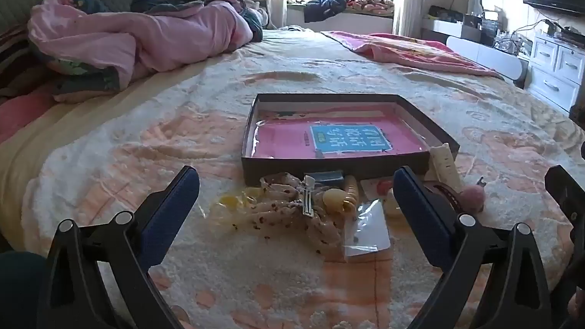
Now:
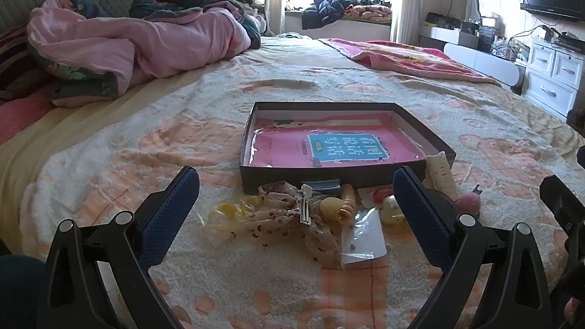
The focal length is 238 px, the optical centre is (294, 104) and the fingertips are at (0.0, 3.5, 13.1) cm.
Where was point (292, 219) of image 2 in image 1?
[294, 210]
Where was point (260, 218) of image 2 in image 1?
[262, 210]
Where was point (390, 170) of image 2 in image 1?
[394, 161]
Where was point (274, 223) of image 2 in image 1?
[276, 215]
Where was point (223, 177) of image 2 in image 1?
[224, 169]
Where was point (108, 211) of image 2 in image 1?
[109, 204]
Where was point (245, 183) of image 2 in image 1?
[247, 175]
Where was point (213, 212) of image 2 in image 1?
[215, 205]
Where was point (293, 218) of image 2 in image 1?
[296, 210]
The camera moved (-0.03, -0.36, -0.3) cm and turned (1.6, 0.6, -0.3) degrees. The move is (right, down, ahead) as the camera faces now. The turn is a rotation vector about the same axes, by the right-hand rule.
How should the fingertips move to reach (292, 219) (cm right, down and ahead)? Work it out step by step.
Match in image 1: (294, 210)
Lens distortion: small
With the camera's turn undone = (294, 210) rotated by (-1.6, -0.6, 0.3) degrees = (291, 218)
Parallax in x = 291 - 292 = -1 px, too small to triangulate
Estimated depth ≈ 19.3 cm
Right of the camera ≈ -0.2 cm
Down from the camera ≈ 10.1 cm
Offset = (right, down, depth) - fingertips = (-0.2, 10.1, 19.3) - (0.0, 3.5, 13.1) = (-0.2, 6.6, 6.2) cm
Between the fingers? no
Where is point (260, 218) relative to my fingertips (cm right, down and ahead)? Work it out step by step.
Match in image 1: (262, 210)
Lens distortion: small
With the camera's turn undone = (262, 210) rotated by (-1.6, -0.6, 0.3) degrees = (258, 218)
Parallax in x = 258 - 260 = -2 px, too small to triangulate
Estimated depth ≈ 19.6 cm
Right of the camera ≈ -3.0 cm
Down from the camera ≈ 10.3 cm
Offset = (right, down, depth) - fingertips = (-3.0, 10.3, 19.6) - (0.0, 3.5, 13.1) = (-3.0, 6.8, 6.5) cm
Between the fingers? no
